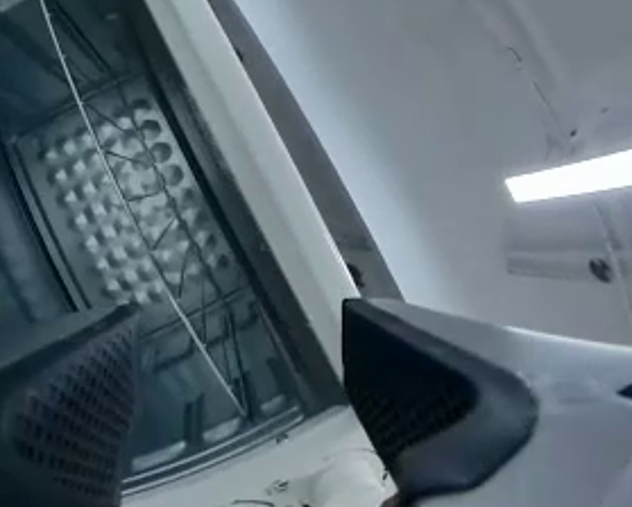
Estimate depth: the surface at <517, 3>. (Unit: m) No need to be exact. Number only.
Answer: 2.15
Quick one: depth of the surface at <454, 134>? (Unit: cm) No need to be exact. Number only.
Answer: 344
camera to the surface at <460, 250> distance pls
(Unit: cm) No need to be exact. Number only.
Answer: 361
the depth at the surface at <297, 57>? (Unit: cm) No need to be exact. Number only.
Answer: 305
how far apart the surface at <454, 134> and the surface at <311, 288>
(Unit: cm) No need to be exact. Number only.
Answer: 378
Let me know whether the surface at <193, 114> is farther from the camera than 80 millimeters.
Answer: Yep.
